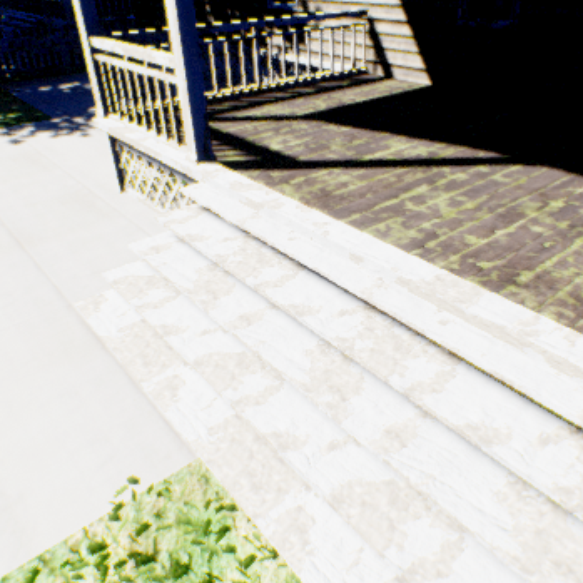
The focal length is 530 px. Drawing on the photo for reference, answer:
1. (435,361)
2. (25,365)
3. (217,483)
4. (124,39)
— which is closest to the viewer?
(435,361)

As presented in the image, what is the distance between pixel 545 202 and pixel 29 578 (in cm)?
460

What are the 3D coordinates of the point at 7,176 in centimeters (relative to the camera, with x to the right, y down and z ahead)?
(-443, -184, 861)

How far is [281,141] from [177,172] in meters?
1.28

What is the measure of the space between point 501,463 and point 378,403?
82cm

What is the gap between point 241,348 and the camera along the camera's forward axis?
13.3 ft

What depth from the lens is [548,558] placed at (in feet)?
7.78

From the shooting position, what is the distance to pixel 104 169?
871 centimetres

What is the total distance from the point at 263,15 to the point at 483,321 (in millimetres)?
10698

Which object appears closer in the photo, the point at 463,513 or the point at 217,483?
the point at 463,513

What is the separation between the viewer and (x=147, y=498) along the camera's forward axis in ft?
11.4

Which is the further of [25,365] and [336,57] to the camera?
[336,57]

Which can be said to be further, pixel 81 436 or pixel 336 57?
pixel 336 57

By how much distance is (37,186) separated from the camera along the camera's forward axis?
26.9ft

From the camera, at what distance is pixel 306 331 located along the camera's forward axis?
12.7ft

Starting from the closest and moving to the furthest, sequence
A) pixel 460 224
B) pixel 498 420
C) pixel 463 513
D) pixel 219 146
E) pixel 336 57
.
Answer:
1. pixel 463 513
2. pixel 498 420
3. pixel 460 224
4. pixel 219 146
5. pixel 336 57

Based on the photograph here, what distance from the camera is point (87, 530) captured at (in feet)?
10.8

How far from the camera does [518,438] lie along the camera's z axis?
8.81ft

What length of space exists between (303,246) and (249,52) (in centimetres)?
975

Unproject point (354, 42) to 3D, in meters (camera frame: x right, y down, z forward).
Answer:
(1.16, -4.49, 9.35)

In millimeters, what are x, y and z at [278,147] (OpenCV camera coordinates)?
(-137, -1688, 6177)

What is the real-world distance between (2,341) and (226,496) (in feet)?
9.04

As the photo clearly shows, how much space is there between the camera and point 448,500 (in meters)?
2.65
